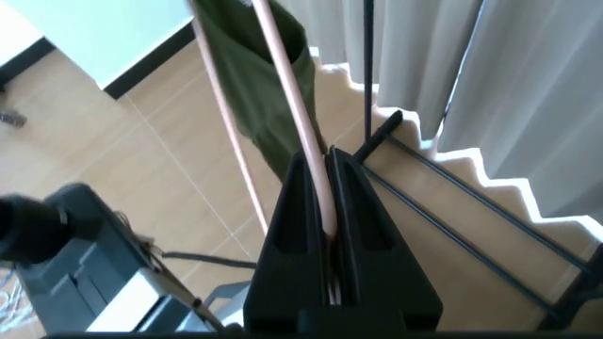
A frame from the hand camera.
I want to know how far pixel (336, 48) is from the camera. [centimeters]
116.6 cm
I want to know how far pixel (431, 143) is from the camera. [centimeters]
112.1 cm
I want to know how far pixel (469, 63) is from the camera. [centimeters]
78.1 cm
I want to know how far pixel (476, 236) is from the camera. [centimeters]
96.9 cm
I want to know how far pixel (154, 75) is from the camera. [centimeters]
159.8 cm
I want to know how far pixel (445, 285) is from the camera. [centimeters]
93.5 cm
